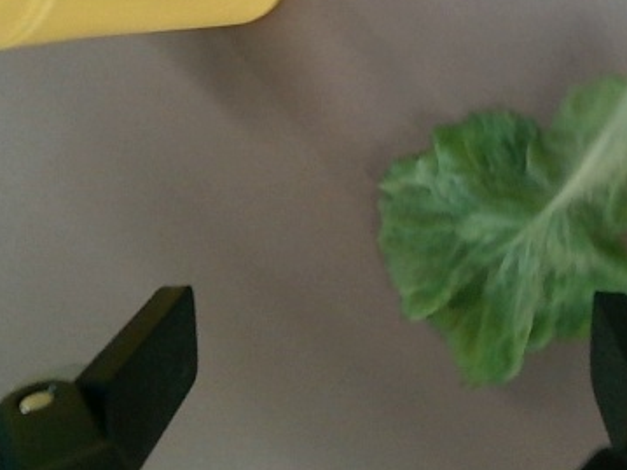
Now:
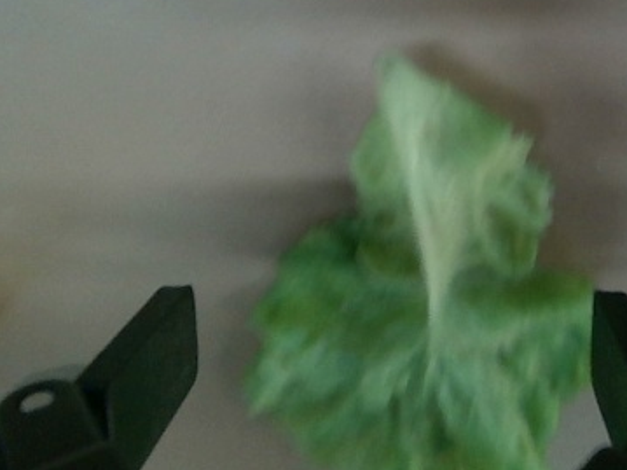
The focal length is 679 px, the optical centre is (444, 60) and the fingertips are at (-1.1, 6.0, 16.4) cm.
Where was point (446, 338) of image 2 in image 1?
[537, 231]
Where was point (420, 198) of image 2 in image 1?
[607, 136]
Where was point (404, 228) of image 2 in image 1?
[572, 150]
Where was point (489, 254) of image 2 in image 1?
[608, 203]
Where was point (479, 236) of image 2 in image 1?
[610, 188]
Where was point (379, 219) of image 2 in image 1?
[556, 135]
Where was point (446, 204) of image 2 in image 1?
[616, 153]
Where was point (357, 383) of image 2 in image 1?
[465, 216]
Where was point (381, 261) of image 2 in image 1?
[538, 159]
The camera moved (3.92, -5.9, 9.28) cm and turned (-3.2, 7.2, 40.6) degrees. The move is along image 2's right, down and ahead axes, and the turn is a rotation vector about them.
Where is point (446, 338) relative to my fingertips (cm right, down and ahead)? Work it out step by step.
In image 1: (537, 231)
Lens distortion: small
Without the rotation = (537, 231) rotated by (3.2, -7.2, -40.6) degrees = (531, 122)
Disparity in y = 122 − 338 = -216 px
Pixels from centre = 122 − 60 = 62 px
Depth = (focal length × move down − pixels from centre × move ahead) / disparity = (679 × (-5.9) − 62 × 9.28) / (-216) = (-4006.1 − 575.36) / (-216) = -4581.46 / (-216) = 21.2 cm
Right of the camera = (x − centre x) × depth / focal length = (446 − 444) × 21.2 / 679 = 0.1 cm
Down from the camera = (y − centre y) × depth / focal length = (338 − 60) × 21.2 / 679 = 8.7 cm
From the fingertips = (right, down, depth) − fingertips = (0.1, 8.7, 21.2) − (-1.1, 6.0, 16.4) = (1.2, 2.7, 4.8) cm
Between the fingers? no
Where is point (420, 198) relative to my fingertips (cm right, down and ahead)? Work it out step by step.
In image 1: (607, 136)
Lens distortion: small
Without the rotation = (607, 136) rotated by (3.2, -7.2, -40.6) degrees = (523, 7)
Disparity in y = 7 − 198 = -191 px
Pixels from centre = 7 − 60 = -53 px
Depth = (focal length × move down − pixels from centre × move ahead) / disparity = (679 × (-5.9) − (-53) × 9.28) / (-191) = (-4006.1 − (-491.84)) / (-191) = -3514.26 / (-191) = 18.4 cm
Right of the camera = (x − centre x) × depth / focal length = (420 − 444) × 18.4 / 679 = -0.7 cm
Down from the camera = (y − centre y) × depth / focal length = (198 − 60) × 18.4 / 679 = 3.7 cm
From the fingertips = (right, down, depth) − fingertips = (-0.7, 3.7, 18.4) − (-1.1, 6.0, 16.4) = (0.4, -2.3, 2.0) cm
Between the fingers? no
